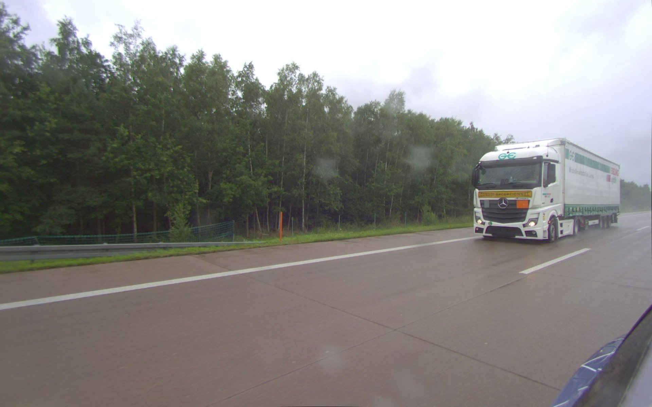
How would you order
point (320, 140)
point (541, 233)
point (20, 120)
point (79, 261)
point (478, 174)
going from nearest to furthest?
point (79, 261) → point (541, 233) → point (478, 174) → point (20, 120) → point (320, 140)

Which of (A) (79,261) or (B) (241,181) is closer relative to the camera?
(A) (79,261)

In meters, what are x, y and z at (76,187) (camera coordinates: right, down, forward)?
(-14.52, -0.70, 20.01)

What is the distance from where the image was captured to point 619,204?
21.1 m

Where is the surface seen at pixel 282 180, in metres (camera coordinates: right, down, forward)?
(-3.60, -1.65, 31.05)

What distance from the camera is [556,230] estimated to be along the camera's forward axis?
41.7ft

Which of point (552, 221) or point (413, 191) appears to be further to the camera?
point (413, 191)

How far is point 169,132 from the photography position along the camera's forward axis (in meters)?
25.2

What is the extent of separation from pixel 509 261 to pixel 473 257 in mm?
903

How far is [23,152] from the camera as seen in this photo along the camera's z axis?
18.5 meters

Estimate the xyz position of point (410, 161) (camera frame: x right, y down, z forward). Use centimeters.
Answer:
(1036, -430, 3942)

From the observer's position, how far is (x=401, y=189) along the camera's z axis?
38673 mm

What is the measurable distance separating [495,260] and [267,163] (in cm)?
2246

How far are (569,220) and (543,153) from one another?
3.57 metres

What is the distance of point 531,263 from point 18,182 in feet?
74.8

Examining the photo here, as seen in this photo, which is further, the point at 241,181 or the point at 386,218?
the point at 386,218

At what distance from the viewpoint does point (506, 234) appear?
12.6m

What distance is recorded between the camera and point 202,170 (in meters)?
32.4

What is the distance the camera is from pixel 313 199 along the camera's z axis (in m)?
35.0

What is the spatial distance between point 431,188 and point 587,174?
1090 inches

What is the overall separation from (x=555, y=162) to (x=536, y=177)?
930 millimetres

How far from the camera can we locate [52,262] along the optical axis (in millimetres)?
7716

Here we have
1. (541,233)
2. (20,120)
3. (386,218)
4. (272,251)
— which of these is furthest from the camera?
(386,218)
